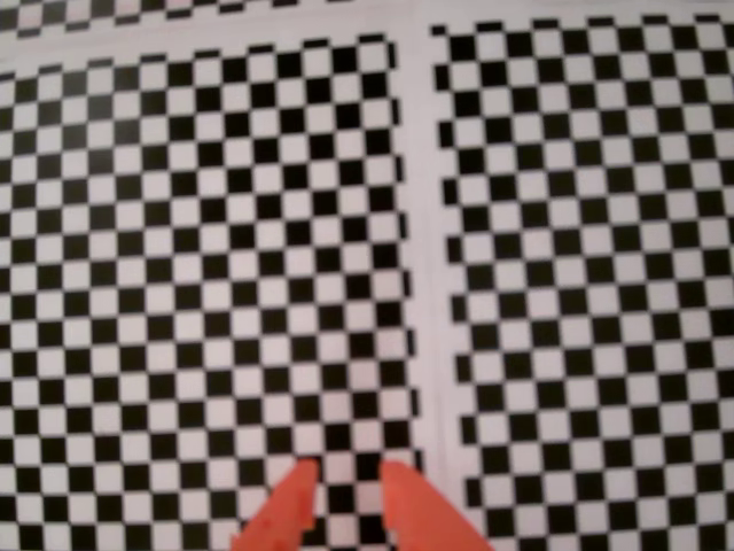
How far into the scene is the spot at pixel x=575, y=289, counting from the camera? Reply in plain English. The spot at pixel x=575, y=289 sits 8.7 cm from the camera.
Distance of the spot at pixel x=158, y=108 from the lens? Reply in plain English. The distance between the camera and the spot at pixel x=158, y=108 comes out to 9.0 cm.
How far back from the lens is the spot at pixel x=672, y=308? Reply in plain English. The photo places the spot at pixel x=672, y=308 at a depth of 8.6 cm.
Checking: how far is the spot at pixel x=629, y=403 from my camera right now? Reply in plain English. Looking through the camera, the spot at pixel x=629, y=403 is about 8.5 cm away.
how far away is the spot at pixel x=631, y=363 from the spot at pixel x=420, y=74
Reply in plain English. The distance separating the spot at pixel x=420, y=74 and the spot at pixel x=631, y=363 is roughly 7.8 cm.
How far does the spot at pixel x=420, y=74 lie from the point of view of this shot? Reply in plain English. In camera coordinates, the spot at pixel x=420, y=74 has a depth of 8.8 cm.
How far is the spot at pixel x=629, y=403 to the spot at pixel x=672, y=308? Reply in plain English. A straight line from the spot at pixel x=629, y=403 to the spot at pixel x=672, y=308 would be 2.3 cm long.
